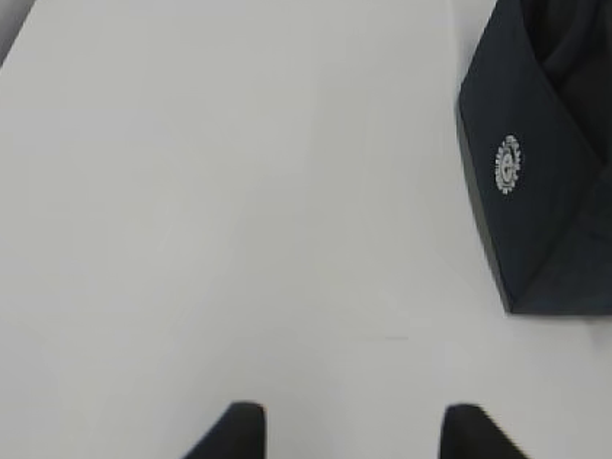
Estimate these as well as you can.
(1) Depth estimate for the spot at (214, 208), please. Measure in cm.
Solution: Maybe 49.5 cm.
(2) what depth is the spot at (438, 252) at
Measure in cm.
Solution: Somewhere near 45.4 cm.
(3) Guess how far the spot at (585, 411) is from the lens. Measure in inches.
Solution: Its depth is about 14.6 in.
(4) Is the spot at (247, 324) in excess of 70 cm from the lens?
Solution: No
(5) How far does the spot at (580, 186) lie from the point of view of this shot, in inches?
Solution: That's 13.3 in.
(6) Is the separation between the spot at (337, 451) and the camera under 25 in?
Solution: Yes
